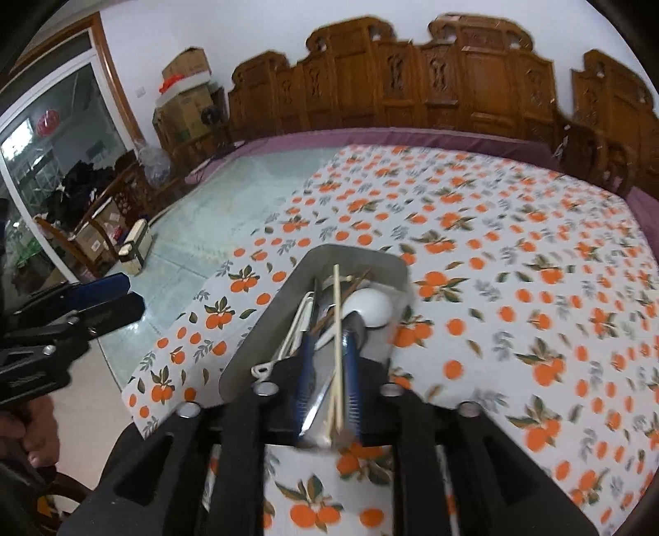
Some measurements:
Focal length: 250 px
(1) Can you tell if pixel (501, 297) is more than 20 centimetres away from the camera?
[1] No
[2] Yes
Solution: [2] Yes
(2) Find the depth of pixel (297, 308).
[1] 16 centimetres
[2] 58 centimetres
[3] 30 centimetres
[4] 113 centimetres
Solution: [3] 30 centimetres
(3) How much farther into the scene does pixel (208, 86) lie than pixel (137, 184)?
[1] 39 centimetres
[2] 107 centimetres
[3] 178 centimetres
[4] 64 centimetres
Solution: [1] 39 centimetres
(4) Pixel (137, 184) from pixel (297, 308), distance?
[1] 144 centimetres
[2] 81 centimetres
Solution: [1] 144 centimetres
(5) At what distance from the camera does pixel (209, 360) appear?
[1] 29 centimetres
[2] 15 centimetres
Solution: [1] 29 centimetres
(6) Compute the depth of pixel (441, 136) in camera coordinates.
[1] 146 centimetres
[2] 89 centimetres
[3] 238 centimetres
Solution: [2] 89 centimetres
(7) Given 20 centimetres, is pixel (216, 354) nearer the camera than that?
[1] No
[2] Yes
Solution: [1] No
